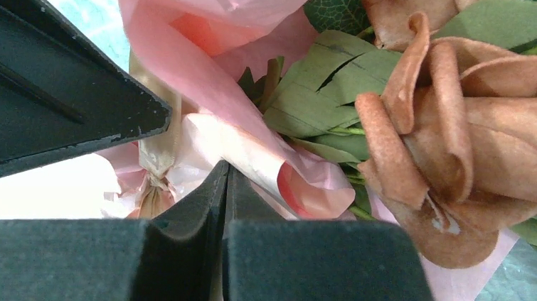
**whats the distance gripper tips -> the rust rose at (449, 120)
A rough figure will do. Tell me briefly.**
From the fingertips, the distance to the rust rose at (449, 120) comes to 9 centimeters.

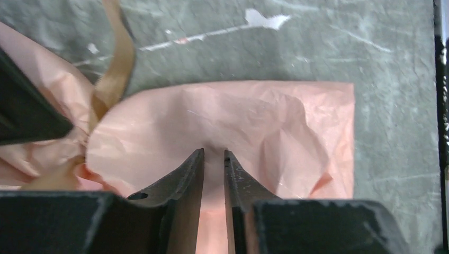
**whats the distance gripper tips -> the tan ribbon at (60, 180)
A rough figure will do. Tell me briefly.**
From the fingertips, the distance to the tan ribbon at (60, 180) comes to 10 centimeters.

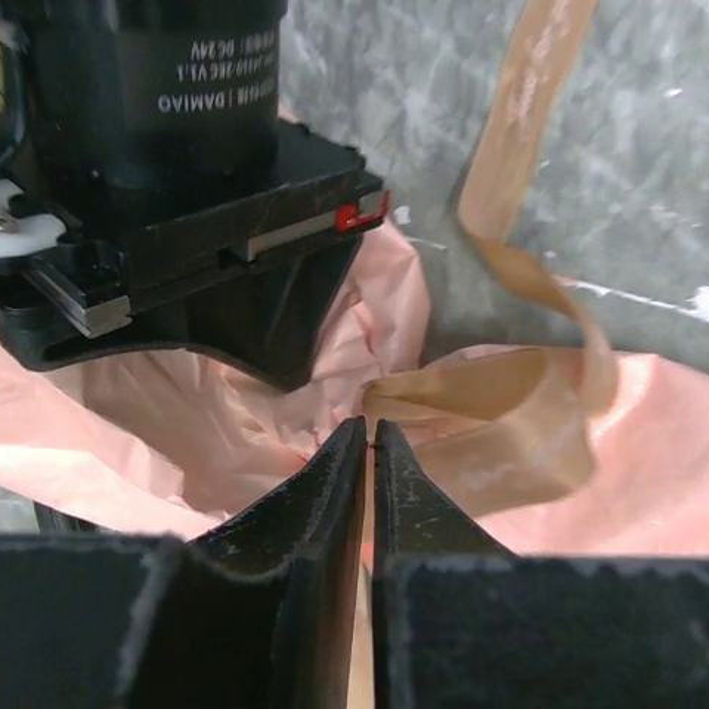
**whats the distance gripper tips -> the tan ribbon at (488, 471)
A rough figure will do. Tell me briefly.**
From the fingertips, the distance to the tan ribbon at (488, 471) comes to 3 centimeters.

